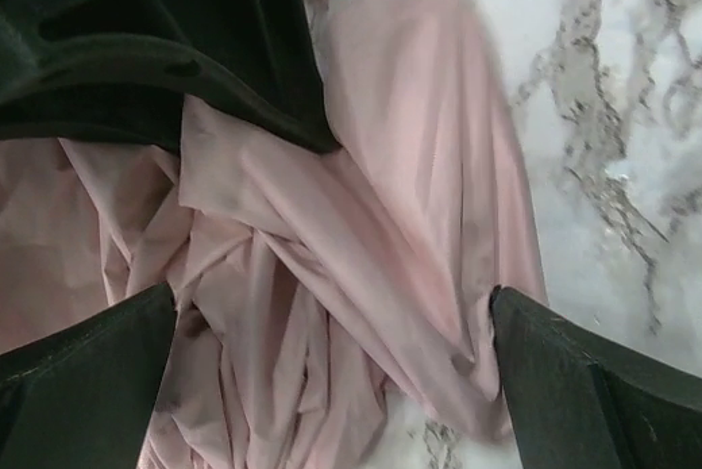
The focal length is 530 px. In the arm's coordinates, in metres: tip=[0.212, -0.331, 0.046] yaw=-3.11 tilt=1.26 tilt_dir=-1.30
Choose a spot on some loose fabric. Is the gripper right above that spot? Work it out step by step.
Loose fabric: pixel (324, 310)
Where the gripper would land: (331, 301)
Offset right in the image ≈ -0.009 m
Offset up in the image ≈ 0.000 m
Image right, in the arm's axes = (cos(yaw), sin(yaw)) = (cos(-3.11), sin(-3.11)) = (-1.000, -0.032)
Image up, in the arm's axes = (-sin(yaw), cos(yaw)) = (0.032, -1.000)
Move = offset right × image right + offset up × image up = -0.009 × (-1.000, -0.032) + 0.000 × (0.032, -1.000) = (0.009, 0.000) m
Target = tip + move = (0.212, -0.331) + (0.009, 0.000) = (0.221, -0.331) m
Distance to move = √(0.009² + 0.000²) = 0.009 m
Lined up (within 0.02 m)? 0.009 < 0.02, so yes
